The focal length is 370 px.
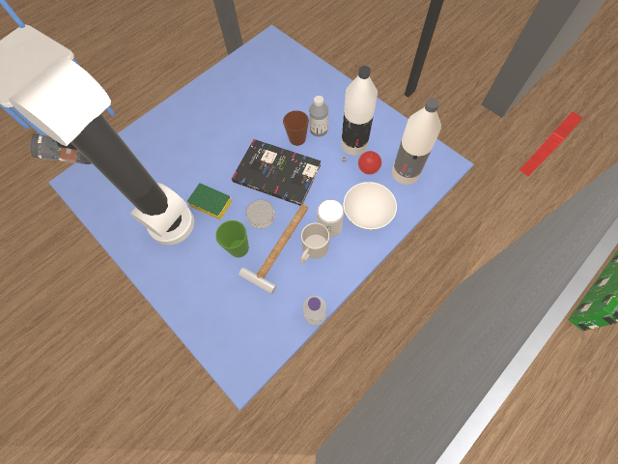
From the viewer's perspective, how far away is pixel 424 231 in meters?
1.979

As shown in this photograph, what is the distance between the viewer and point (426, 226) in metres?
1.990

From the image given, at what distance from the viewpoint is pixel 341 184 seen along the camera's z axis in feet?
3.852

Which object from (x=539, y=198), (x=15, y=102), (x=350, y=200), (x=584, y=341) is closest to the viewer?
(x=15, y=102)

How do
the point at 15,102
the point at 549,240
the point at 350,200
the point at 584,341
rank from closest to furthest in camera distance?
the point at 15,102
the point at 549,240
the point at 350,200
the point at 584,341

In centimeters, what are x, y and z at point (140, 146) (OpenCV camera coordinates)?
(-57.3, -29.1, 125.5)

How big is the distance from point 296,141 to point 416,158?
0.395m

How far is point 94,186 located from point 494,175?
6.510 ft

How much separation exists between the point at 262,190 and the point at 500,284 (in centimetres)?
72.1

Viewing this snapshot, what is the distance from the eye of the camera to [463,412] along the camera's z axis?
48.8 centimetres

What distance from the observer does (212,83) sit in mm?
1358

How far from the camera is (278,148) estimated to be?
1.210m

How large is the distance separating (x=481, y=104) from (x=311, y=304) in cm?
202.0

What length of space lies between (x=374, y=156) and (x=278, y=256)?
42.3 centimetres

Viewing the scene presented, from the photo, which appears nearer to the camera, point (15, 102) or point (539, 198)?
point (15, 102)

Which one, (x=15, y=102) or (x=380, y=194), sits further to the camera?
(x=380, y=194)

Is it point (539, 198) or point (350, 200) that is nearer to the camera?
point (350, 200)

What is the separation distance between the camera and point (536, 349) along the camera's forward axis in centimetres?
48.8

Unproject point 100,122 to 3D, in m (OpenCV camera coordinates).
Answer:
(-0.396, -0.209, 0.703)

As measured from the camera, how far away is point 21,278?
6.357ft

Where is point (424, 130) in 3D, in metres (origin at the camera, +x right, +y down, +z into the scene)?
(0.294, -0.260, 0.940)

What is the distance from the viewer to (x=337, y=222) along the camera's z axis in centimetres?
101.3

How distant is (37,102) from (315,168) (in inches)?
29.09
